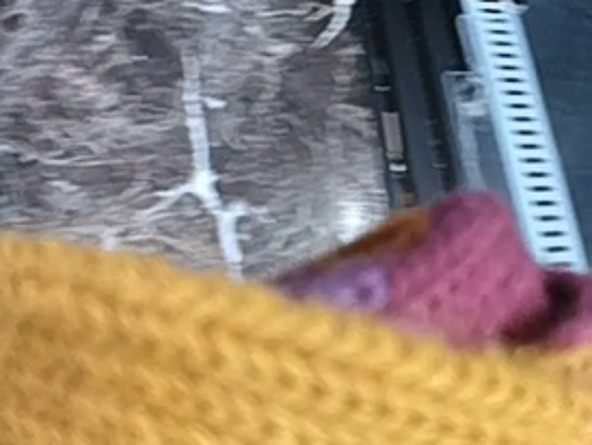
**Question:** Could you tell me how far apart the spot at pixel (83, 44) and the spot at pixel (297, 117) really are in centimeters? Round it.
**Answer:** 15 centimetres

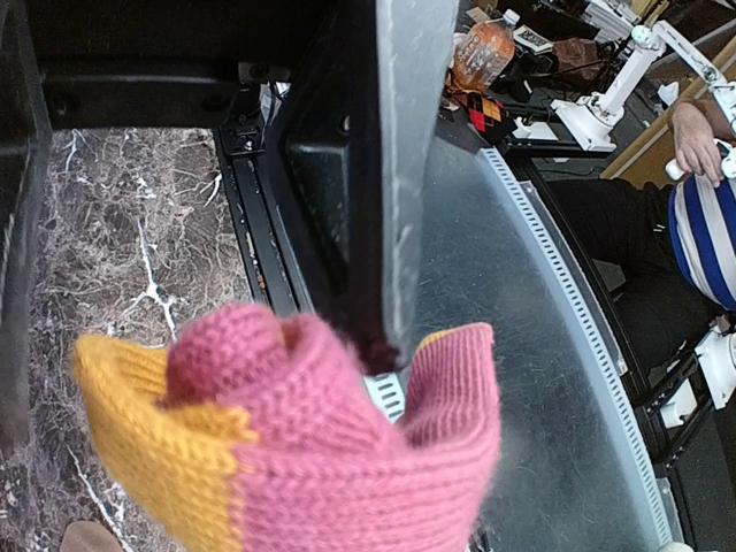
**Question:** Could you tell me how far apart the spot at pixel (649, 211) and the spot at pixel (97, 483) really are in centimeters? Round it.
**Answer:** 120 centimetres

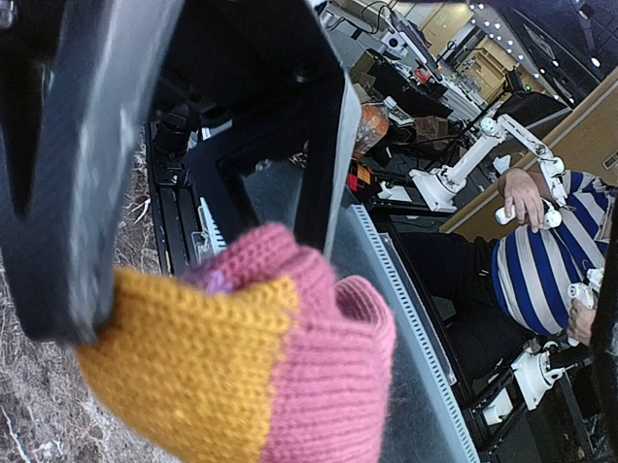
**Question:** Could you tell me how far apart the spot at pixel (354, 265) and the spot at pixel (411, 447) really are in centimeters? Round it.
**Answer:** 37 centimetres

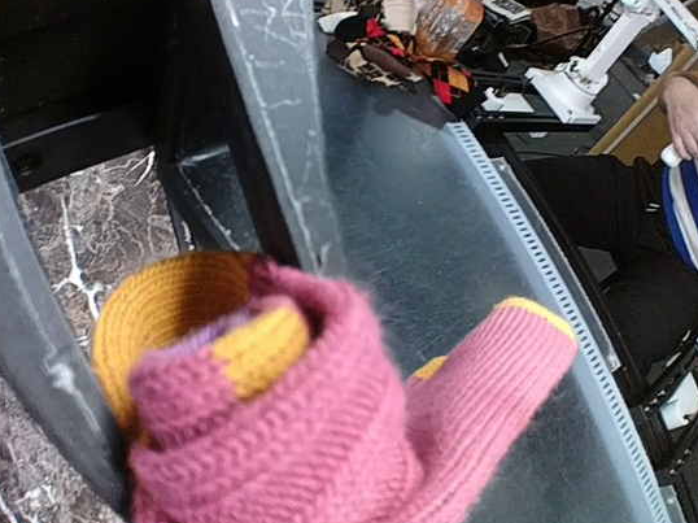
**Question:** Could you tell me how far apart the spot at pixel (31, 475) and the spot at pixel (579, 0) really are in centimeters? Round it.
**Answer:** 420 centimetres

